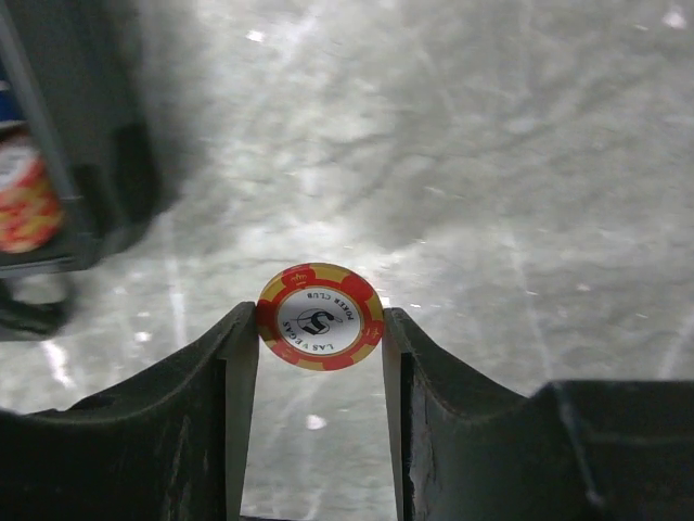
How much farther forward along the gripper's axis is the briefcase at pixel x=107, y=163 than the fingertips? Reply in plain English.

About 6.0 centimeters along the axis.

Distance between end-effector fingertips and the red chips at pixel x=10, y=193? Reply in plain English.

My estimate: 12.4 centimeters.

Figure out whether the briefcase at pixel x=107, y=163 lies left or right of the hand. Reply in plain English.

I'd say left.

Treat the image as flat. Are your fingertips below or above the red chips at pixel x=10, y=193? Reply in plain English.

In the image, the fingertips are below the red chips at pixel x=10, y=193.

